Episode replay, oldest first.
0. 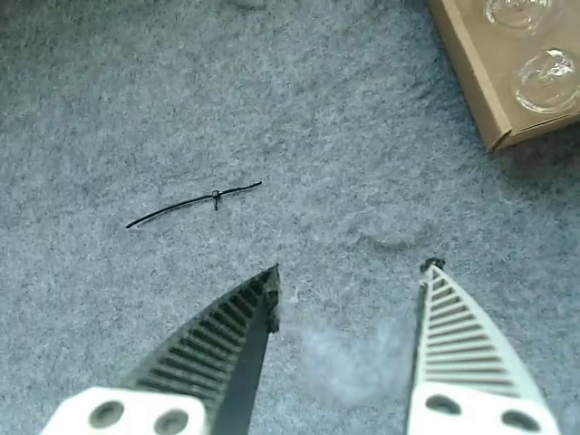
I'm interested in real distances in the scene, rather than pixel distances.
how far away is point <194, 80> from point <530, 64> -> 215 millimeters
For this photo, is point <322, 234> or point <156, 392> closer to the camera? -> point <156, 392>
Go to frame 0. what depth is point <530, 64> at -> 233 millimeters
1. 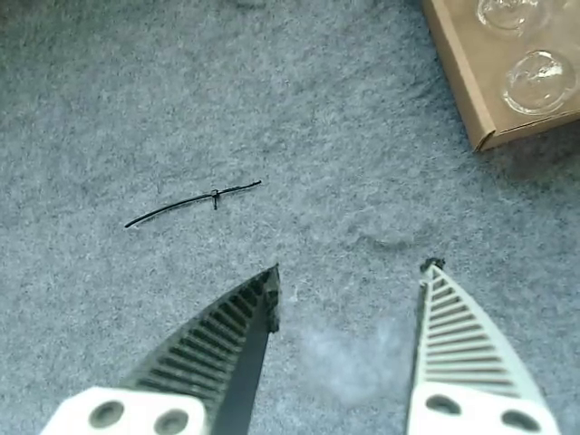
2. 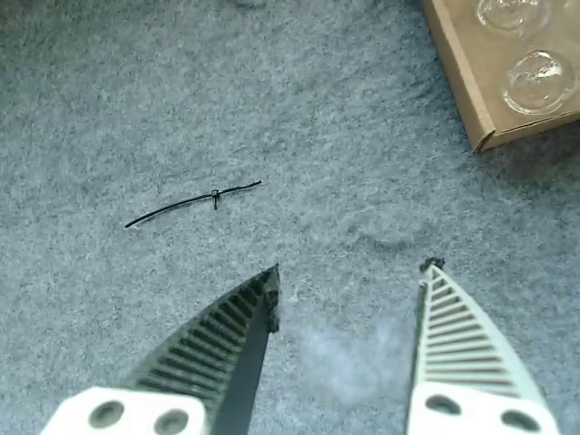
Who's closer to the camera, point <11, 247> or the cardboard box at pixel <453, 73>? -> the cardboard box at pixel <453, 73>
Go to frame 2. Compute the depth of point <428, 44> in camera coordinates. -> 250 millimeters
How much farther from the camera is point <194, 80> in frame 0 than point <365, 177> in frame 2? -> 39 millimeters
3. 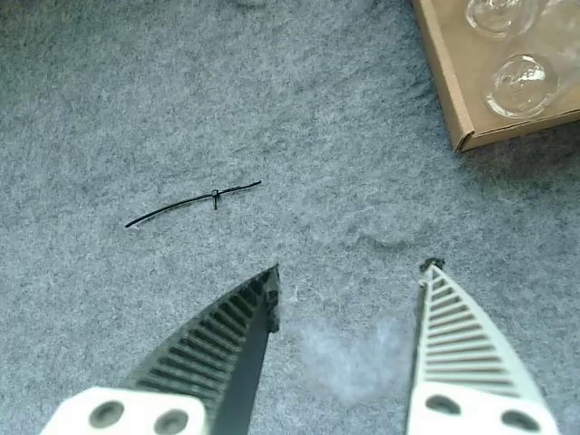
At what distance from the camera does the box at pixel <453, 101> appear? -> 210 millimeters
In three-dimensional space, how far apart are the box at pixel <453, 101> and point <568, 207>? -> 90 millimeters
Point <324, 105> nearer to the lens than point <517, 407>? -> no
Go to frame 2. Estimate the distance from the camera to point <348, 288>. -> 258 millimeters
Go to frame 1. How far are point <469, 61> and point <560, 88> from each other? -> 51 millimeters
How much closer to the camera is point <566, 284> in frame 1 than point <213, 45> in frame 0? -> 68 millimeters
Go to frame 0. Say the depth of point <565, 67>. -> 227 millimeters
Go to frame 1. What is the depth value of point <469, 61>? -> 241 millimeters
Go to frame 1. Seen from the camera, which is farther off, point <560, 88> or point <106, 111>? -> point <106, 111>
